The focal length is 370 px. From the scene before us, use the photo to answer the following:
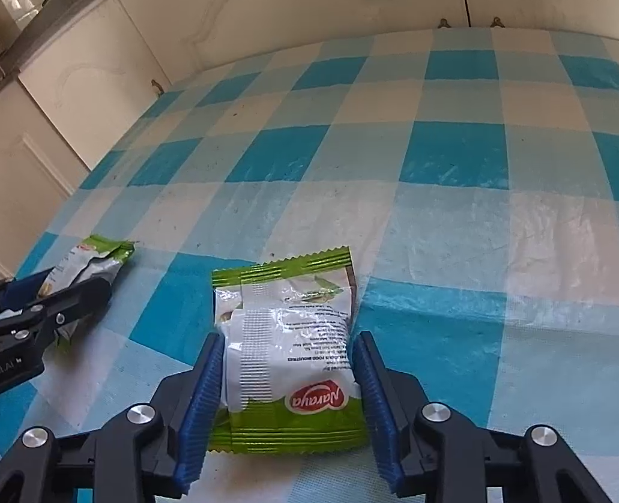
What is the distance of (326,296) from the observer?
0.453 ft

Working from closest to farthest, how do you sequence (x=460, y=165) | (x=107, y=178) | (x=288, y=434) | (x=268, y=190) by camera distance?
(x=288, y=434) < (x=460, y=165) < (x=268, y=190) < (x=107, y=178)

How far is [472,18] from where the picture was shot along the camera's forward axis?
0.899 ft

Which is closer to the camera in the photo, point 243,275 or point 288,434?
point 288,434

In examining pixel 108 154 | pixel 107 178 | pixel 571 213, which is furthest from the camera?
pixel 108 154

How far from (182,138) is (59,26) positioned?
39.3 centimetres

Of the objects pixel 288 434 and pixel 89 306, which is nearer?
pixel 288 434

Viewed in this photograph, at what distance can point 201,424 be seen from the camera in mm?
82

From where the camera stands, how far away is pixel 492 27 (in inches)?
10.50

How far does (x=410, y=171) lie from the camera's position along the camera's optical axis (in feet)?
0.60

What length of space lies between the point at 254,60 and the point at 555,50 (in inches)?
12.16

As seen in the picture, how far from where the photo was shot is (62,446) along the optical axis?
0.06m

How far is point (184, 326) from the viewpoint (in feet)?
0.54

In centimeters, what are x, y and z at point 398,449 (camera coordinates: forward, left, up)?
(6.9, -1.9, -4.2)

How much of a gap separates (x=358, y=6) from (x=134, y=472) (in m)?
0.39

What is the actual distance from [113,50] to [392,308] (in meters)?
0.55

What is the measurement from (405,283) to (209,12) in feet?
1.29

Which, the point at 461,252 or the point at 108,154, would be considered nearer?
the point at 461,252

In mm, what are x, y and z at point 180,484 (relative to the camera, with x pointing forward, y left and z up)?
(60, 25, -47)

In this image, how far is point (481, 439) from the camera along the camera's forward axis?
2.56 inches

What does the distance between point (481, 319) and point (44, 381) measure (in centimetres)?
23.3

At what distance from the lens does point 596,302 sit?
108 millimetres

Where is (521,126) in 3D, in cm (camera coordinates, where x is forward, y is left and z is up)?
(17.7, -12.1, 7.1)
